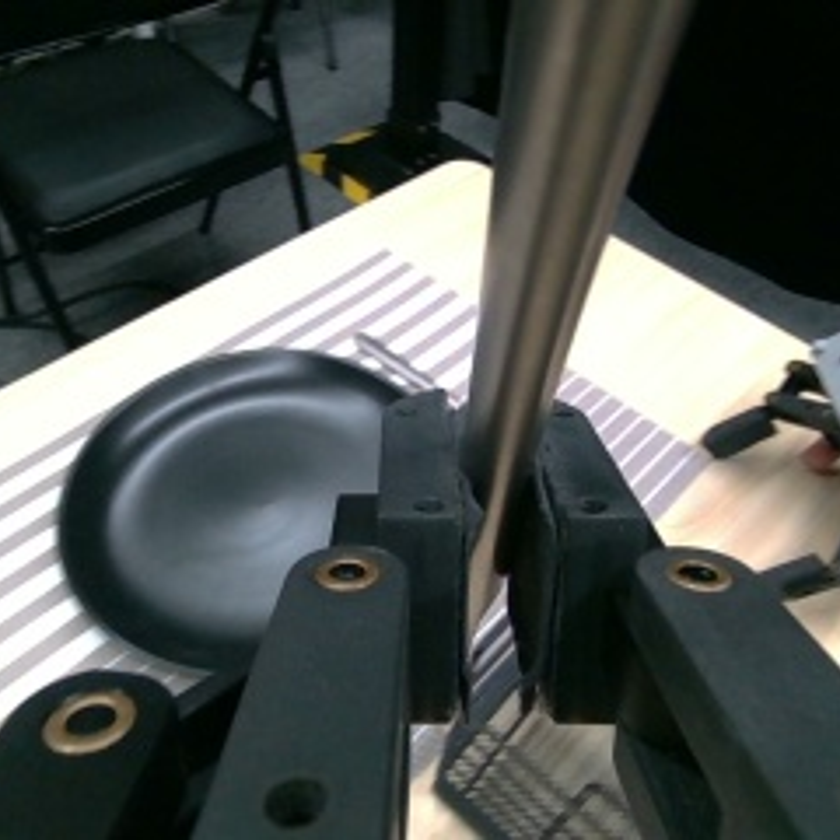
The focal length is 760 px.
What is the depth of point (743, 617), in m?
0.07
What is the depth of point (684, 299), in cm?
56.3
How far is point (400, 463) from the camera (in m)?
0.09
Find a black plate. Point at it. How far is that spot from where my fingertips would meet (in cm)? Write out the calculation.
Where the fingertips would meet: pixel (481, 470), depth ≈ 11.4 cm
Black plate: pixel (218, 463), depth ≈ 43.6 cm
Forward = object depth - fingertip depth = 43.6 - 11.4 = 32.2 cm
Right of the fingertips ≈ -12.3 cm
Down from the fingertips ≈ 1.7 cm
Distance = √(forward² + right² + down²) = √(32.2² + (-12.3)² + 1.7²) = 34.5 cm
